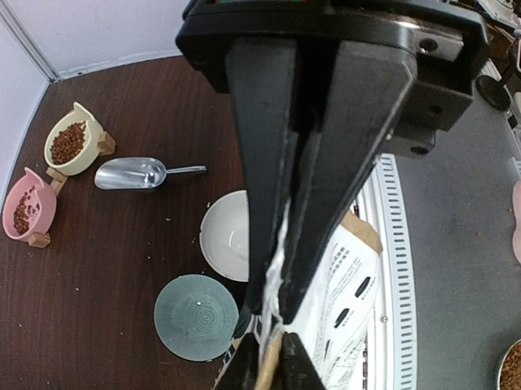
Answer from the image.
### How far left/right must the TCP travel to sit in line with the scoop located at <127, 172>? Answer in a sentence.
Compared with the fingertips, the scoop located at <127, 172> sits off to the side by 22.2 cm left.

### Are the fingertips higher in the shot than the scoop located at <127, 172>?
No.

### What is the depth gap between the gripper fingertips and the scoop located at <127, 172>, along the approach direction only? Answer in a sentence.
The along-axis distance from the fingertips to the scoop located at <127, 172> works out to 30.6 cm.

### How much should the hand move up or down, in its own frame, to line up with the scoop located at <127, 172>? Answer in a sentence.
The TCP, moving up or down in gripper coordinates to center on the scoop located at <127, 172>, needs to go 2.9 cm down.

